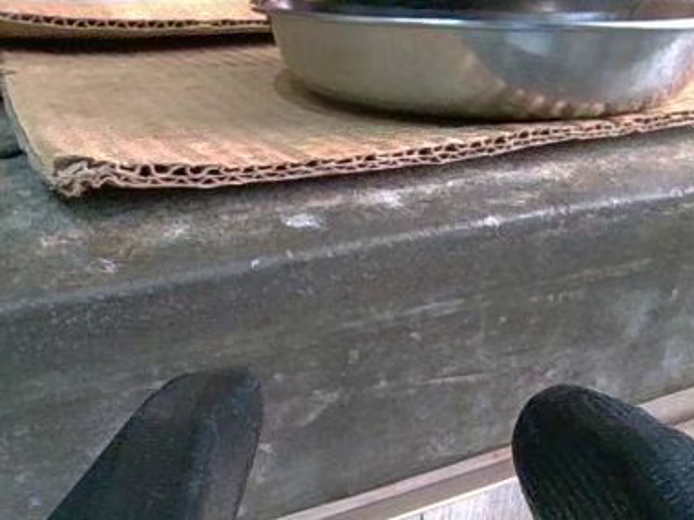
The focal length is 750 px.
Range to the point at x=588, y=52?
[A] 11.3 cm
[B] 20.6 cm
[B] 20.6 cm
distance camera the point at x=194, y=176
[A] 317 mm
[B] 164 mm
[B] 164 mm
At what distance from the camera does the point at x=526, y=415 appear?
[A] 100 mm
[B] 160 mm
[A] 100 mm
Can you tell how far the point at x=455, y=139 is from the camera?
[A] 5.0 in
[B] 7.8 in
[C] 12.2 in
[B] 7.8 in
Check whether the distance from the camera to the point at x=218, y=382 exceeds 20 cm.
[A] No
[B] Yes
[A] No
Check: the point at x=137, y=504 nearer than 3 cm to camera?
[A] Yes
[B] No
[B] No
